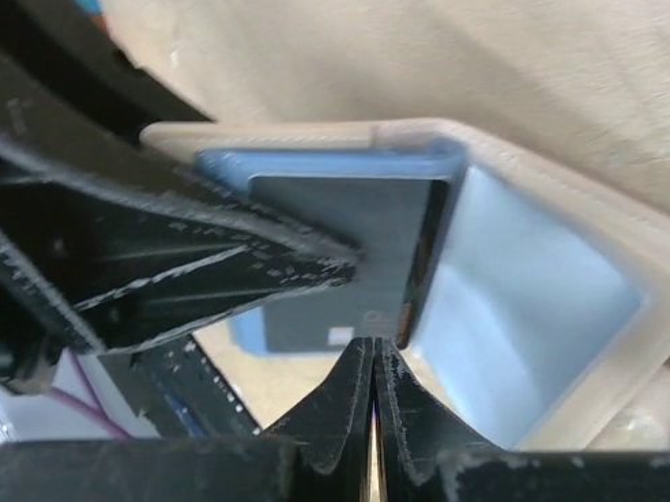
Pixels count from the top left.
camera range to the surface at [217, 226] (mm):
140
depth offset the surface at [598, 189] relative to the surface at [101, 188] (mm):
25
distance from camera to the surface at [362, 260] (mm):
164
